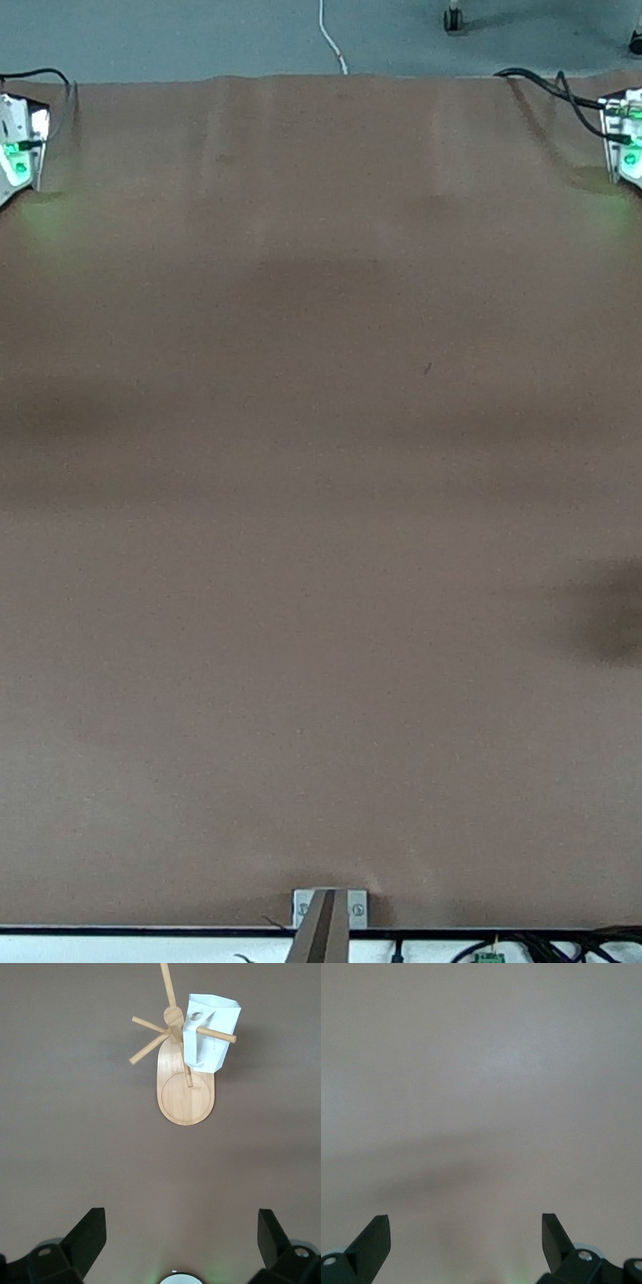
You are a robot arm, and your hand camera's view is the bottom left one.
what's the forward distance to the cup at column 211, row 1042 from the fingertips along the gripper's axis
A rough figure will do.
0.23 meters
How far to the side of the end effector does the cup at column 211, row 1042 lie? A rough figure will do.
right 0.03 meters
